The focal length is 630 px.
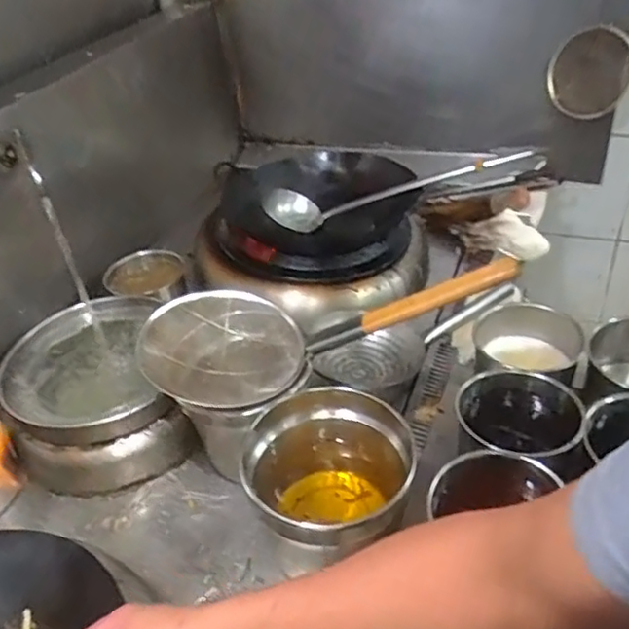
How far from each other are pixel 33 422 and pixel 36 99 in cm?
78.3

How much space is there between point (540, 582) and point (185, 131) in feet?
5.326

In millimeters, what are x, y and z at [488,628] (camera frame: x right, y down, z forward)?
(118, 213, 423)

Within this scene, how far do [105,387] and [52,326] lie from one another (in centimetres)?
17.9

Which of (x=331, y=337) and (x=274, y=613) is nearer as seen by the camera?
(x=274, y=613)

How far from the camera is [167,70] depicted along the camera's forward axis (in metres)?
1.695

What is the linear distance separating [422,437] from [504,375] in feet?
0.696

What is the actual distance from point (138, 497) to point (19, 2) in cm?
121.6

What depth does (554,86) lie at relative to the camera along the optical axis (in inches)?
55.08

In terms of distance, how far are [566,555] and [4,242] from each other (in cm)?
119.1

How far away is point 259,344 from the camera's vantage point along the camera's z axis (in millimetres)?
1029

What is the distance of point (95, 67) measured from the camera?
140.6 cm

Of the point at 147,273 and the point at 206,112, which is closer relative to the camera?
the point at 147,273

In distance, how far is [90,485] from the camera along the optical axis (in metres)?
1.025

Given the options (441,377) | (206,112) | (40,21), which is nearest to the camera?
(441,377)

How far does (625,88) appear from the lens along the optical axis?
1392 millimetres

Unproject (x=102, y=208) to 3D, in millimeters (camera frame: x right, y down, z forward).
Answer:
(-582, -290, 1723)

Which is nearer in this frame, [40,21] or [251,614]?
[251,614]

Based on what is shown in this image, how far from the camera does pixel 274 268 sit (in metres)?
1.299

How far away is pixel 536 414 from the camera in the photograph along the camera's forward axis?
0.906 metres

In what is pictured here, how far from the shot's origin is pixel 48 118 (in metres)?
1.443

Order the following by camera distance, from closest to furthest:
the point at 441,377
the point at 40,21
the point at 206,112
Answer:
the point at 441,377 → the point at 40,21 → the point at 206,112

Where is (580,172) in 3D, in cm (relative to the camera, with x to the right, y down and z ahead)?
(67.0, -35.6, 158.0)
